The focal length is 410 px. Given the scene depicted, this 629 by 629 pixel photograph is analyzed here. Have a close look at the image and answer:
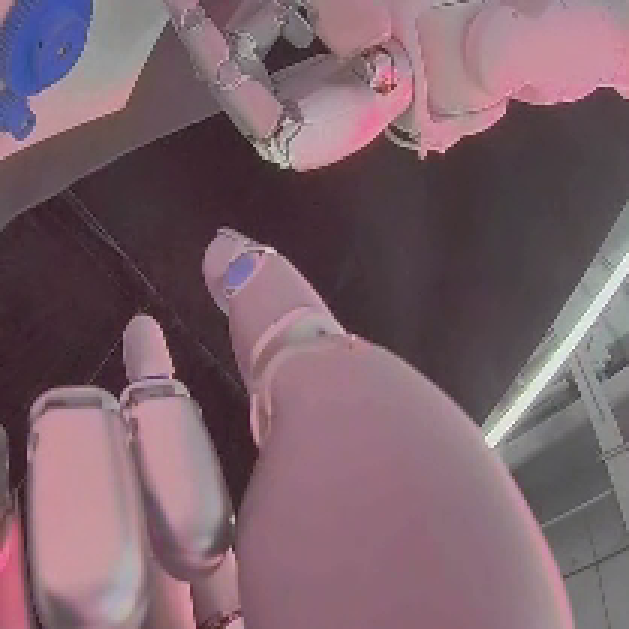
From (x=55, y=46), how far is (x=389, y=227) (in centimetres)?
88.0

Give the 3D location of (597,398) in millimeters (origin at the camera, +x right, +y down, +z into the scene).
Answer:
(1904, 382, 2359)

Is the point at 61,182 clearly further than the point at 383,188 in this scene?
No

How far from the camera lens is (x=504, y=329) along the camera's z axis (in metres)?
1.122

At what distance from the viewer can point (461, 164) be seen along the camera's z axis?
93.7 cm

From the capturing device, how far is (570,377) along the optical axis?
2.630 m

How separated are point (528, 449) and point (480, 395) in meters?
2.128

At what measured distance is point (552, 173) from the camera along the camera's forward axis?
94.3cm

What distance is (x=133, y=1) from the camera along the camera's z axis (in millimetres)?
247

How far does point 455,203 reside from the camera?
0.976 metres

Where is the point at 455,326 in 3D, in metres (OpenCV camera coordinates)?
(0.397, 0.020, 1.115)

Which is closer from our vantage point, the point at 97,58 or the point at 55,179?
the point at 97,58

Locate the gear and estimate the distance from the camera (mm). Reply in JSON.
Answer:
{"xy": [43, 28], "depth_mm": 162}

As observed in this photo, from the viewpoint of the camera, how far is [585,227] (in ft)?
3.290

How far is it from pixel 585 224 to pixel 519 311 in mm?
275

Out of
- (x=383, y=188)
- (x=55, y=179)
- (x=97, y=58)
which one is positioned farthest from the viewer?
(x=383, y=188)

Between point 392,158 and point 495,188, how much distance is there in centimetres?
27.0

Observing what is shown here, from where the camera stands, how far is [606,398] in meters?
2.331
